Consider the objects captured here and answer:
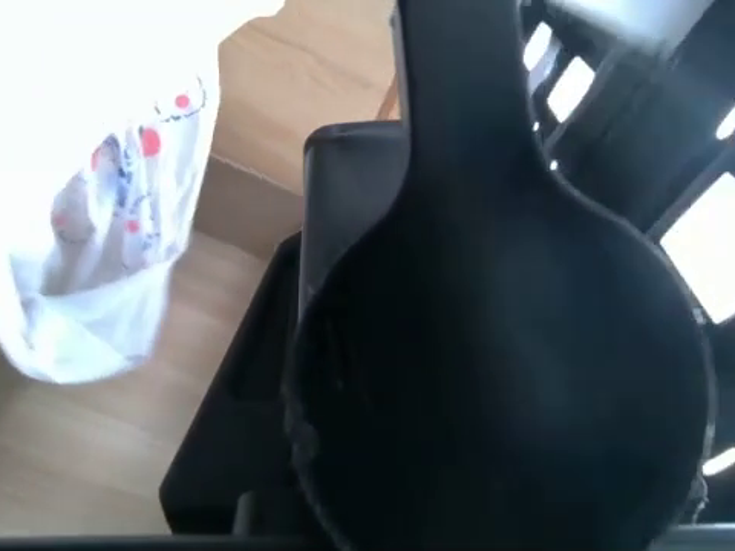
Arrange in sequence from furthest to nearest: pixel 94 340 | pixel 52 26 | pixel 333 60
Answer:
pixel 333 60 > pixel 94 340 > pixel 52 26

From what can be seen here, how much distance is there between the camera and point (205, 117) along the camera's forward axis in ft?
1.381

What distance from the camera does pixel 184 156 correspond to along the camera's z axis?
437 mm

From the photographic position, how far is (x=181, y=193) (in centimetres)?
45.6

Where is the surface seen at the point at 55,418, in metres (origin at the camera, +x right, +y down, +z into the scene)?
(-0.320, 0.147, 0.497)

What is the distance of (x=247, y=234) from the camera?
82.8 centimetres

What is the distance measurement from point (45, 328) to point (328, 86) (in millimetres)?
505

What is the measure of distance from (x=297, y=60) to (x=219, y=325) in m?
0.392

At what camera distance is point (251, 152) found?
2.533ft

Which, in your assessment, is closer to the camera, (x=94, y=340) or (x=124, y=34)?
(x=124, y=34)

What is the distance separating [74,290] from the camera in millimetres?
437

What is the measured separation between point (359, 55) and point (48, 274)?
19.19 inches

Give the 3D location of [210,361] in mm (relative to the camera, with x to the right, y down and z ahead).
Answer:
(-206, 113, 648)

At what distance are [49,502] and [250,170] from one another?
0.518 meters

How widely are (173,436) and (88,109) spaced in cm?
39.4

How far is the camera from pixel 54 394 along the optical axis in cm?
51.7

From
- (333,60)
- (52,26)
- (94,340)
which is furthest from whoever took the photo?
(333,60)

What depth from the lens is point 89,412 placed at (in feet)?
1.704

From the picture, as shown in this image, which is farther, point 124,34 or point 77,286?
point 77,286

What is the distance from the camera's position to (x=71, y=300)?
42.6 centimetres

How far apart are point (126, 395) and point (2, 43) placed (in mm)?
417

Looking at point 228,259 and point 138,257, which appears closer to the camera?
point 138,257

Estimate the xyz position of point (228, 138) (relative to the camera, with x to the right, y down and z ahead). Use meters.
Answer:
(-0.214, -0.212, 0.762)
